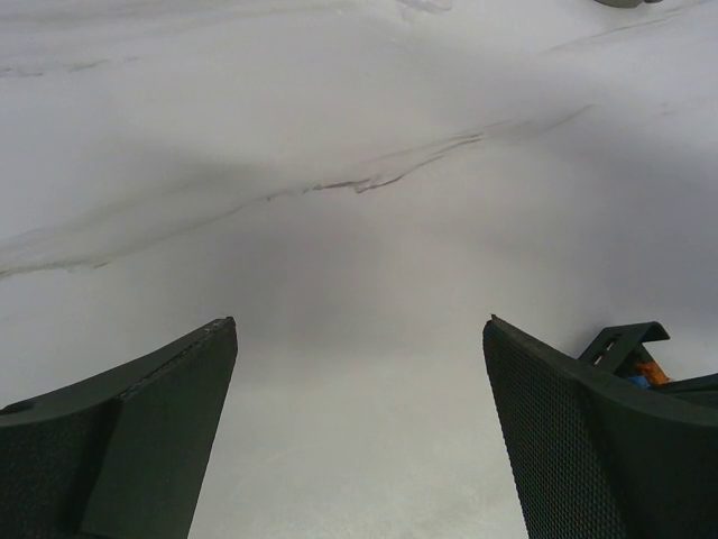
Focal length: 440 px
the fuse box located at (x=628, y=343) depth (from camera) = 9.6 in
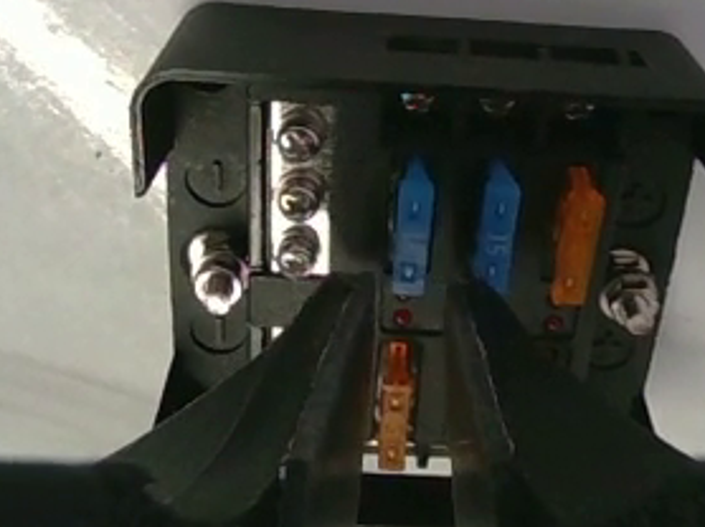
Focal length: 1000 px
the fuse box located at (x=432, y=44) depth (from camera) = 5.9 in
